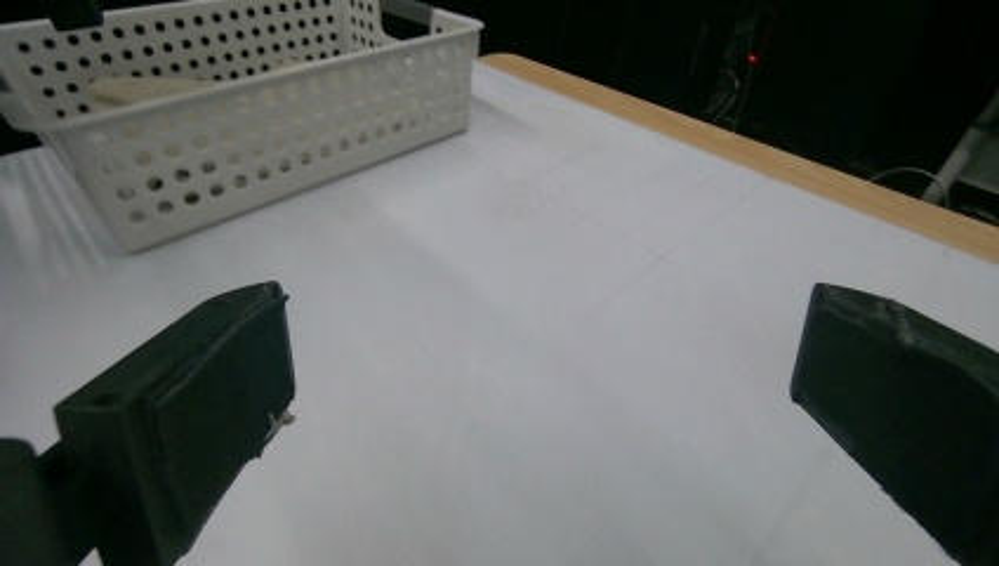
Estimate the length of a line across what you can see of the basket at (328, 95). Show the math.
Actual span ~ 26.9 cm
Opposite edges: (45, 141), (470, 86)
Span in the image = sqrt((470 - 45)**2 + (141 - 86)**2) = 429 px
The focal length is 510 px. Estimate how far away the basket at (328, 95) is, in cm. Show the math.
Depth = focal length * actual span / span in the image = 510 * 26.9 / 429 = 32.0 cm
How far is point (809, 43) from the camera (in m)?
1.552
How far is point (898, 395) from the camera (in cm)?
6.8
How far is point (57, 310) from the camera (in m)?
0.264
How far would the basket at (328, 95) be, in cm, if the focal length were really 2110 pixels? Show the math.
Depth = focal length * actual span / span in the image = 2110 * 26.9 / 429 = 132.3 cm
